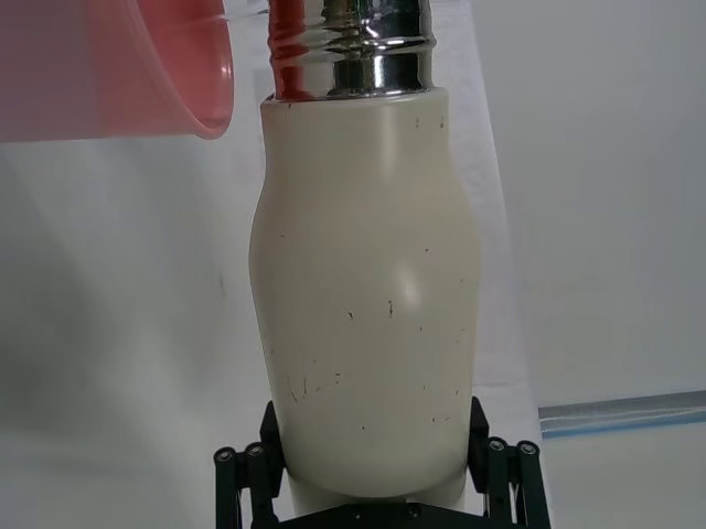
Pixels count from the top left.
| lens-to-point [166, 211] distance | 27 centimetres |
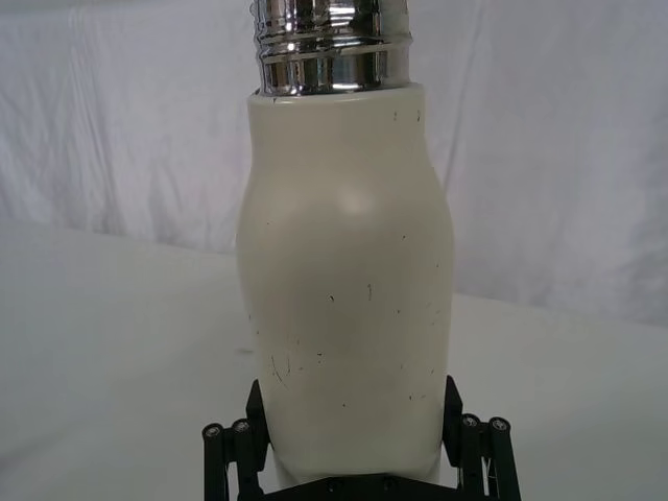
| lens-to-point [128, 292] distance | 46 centimetres |
